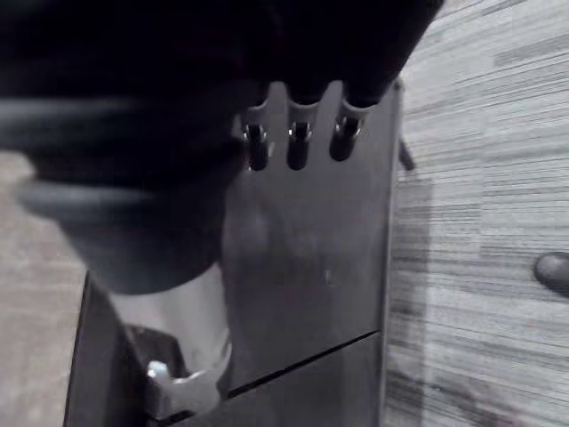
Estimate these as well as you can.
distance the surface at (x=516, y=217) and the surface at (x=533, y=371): about 10.7 inches
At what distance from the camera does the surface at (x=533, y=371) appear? about 17.4 inches
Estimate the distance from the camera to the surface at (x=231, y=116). about 2.3 inches
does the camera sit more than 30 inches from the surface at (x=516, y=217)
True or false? false
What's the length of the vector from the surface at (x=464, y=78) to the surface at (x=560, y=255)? about 17.3 inches
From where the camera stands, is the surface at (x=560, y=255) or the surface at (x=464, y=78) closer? the surface at (x=560, y=255)
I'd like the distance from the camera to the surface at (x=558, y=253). about 17.6 inches
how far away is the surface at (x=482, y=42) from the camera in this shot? about 24.4 inches
